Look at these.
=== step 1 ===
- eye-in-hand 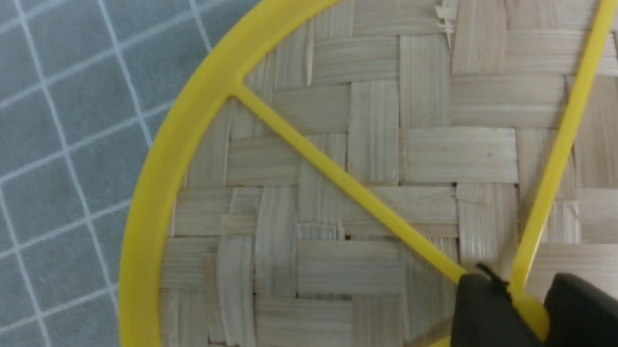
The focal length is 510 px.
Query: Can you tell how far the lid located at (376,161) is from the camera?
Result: It's 0.148 meters away.
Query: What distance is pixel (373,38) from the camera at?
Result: 0.155 meters or so.
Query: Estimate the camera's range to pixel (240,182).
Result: That's 0.156 meters.
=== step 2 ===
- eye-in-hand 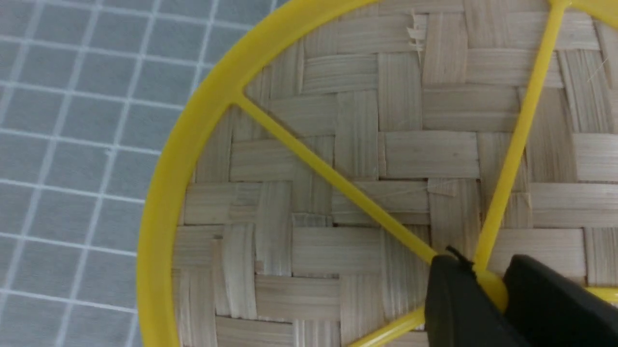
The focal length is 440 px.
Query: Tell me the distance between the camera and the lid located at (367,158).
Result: Its depth is about 0.148 meters.
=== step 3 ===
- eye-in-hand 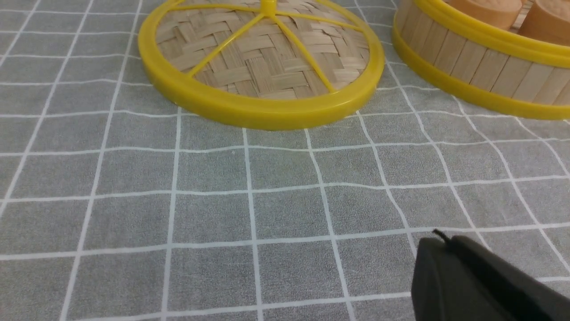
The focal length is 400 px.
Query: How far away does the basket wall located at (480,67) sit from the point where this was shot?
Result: Its depth is about 0.344 meters.
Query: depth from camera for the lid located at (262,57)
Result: Roughly 0.321 meters.
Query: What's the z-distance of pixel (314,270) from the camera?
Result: Around 0.225 meters.
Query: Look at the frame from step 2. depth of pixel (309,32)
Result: Around 0.159 meters.
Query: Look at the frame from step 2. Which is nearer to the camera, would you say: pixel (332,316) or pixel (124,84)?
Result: The nearer one is pixel (332,316).
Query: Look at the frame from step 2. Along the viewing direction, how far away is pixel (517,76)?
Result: 0.146 meters or so.
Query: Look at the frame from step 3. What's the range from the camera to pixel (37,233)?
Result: Somewhere near 0.220 meters.
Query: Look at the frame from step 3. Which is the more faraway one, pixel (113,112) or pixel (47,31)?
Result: I think pixel (47,31).
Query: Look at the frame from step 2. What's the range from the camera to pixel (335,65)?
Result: Close to 0.156 meters.
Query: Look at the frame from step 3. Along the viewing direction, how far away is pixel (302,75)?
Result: I'd say 0.321 meters.
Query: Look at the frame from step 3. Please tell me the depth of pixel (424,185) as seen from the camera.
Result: 0.283 meters or so.
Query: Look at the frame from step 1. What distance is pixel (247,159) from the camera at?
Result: It's about 0.157 meters away.
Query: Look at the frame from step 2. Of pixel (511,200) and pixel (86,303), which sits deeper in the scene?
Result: Pixel (86,303).
